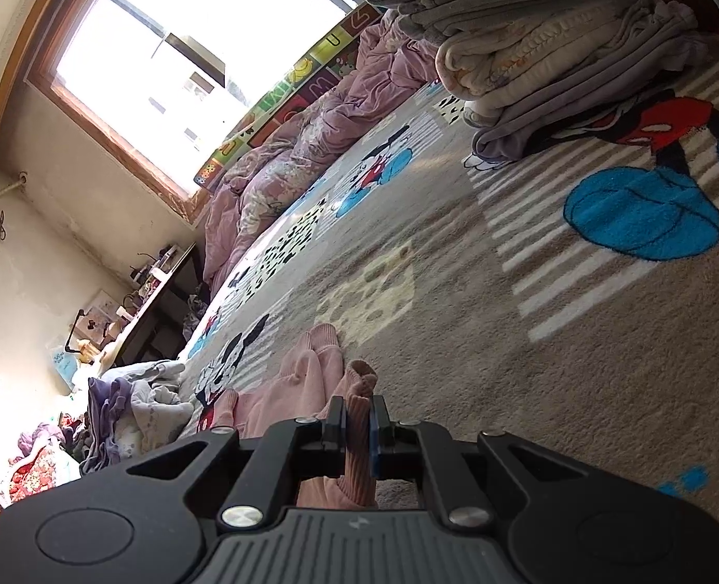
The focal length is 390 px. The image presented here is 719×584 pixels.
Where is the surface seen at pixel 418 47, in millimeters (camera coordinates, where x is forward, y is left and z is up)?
(1122, -201, 838)

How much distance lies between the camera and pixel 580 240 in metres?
0.213

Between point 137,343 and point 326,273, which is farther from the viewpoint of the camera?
point 137,343

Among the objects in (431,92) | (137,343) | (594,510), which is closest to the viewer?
(594,510)

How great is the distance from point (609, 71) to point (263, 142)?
5.639 ft

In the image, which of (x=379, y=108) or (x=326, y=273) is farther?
(x=379, y=108)

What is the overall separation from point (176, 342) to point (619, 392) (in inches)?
102.25

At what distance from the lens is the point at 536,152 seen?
33.0 centimetres

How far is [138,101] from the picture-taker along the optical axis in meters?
1.679

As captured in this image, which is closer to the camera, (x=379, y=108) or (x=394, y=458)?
(x=394, y=458)

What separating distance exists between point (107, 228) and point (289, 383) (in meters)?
2.343

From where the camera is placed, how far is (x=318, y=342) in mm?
371

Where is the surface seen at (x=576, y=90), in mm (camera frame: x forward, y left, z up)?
(277, -197, 186)

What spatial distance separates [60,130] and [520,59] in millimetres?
2504

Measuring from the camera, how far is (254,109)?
5.313ft

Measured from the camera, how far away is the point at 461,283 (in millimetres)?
285

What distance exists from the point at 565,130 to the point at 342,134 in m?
1.130

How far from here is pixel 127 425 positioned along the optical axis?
1.999 feet

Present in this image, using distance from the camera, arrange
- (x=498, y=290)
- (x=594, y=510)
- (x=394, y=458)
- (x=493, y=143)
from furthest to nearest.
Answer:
(x=493, y=143) > (x=498, y=290) > (x=394, y=458) > (x=594, y=510)

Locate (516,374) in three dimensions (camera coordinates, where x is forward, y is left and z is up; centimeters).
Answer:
(18.8, -8.2, -4.3)

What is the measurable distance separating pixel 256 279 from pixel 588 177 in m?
0.809

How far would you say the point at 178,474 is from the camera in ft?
0.223

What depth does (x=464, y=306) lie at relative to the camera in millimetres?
263
